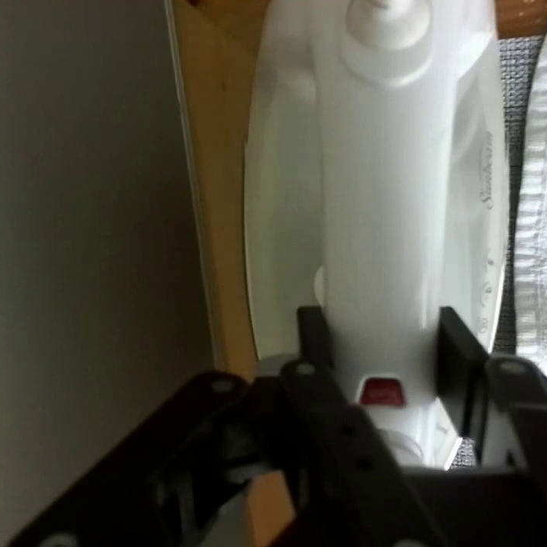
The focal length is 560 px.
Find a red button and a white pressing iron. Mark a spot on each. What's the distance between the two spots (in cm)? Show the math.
Red button: at (384, 388), depth ≈ 15.3 cm
White pressing iron: at (377, 203), depth ≈ 14.4 cm
Difference in the image plane ≈ 4.9 cm
Depth difference = 15.3 - 14.4 = 0.9 cm
Straight-line distance = sqrt(difference in the image plane^2 + depth difference^2) = sqrt(4.9^2 + 0.9^2) = 5.0 cm
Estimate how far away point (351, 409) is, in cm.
10.3
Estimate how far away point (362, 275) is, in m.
0.149
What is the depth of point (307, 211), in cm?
19.0
